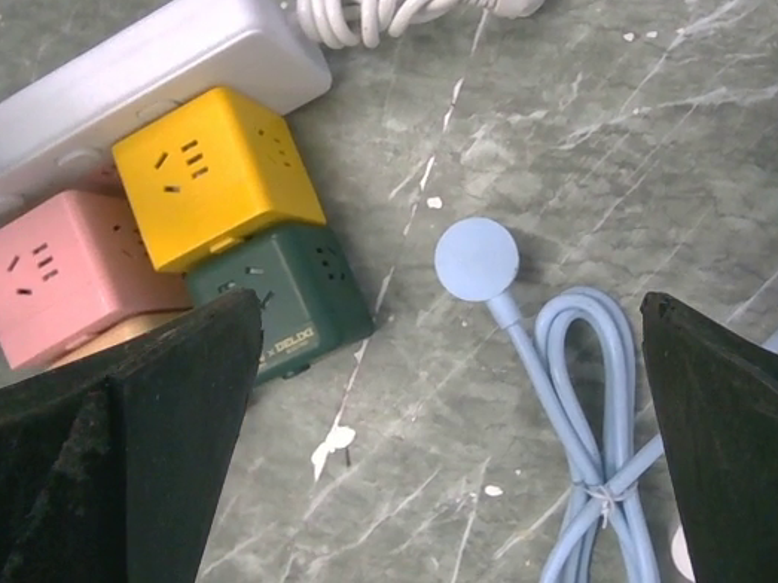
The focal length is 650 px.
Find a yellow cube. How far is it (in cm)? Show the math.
Location: (213, 174)
Edges: (131, 207), (296, 146)
Span in pixels = √((296 - 131)² + (207 - 146)²) = 176 px
Real span ≈ 7.6 cm
Depth = focal length · real span / span in pixels = 650 · 7.6 / 176 = 28.1 cm
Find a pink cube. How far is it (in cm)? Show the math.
Location: (69, 278)
Edges: (46, 200), (98, 332)
Span in pixels = √((98 - 46)² + (332 - 200)²) = 142 px
Real span ≈ 6.1 cm
Depth = focal length · real span / span in pixels = 650 · 6.1 / 142 = 27.9 cm
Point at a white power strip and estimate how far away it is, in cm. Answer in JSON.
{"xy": [217, 39], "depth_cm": 24.8}
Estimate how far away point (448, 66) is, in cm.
31.7
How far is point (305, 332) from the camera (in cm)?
26.4
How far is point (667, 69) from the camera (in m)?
0.303
